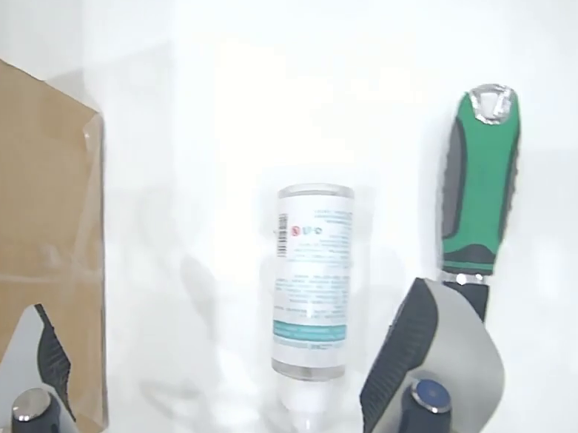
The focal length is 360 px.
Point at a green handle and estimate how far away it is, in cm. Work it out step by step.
Position in the image: (485, 137)
Edges: (465, 274), (492, 84)
Span in pixels = √((492 - 465)² + (274 - 84)²) = 192 px
True span ≈ 8.7 cm
Depth = focal length · true span / span in pixels = 360 · 8.7 / 192 = 16.3 cm
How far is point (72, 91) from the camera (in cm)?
26.7
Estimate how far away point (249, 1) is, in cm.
21.3
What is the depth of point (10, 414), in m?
0.082
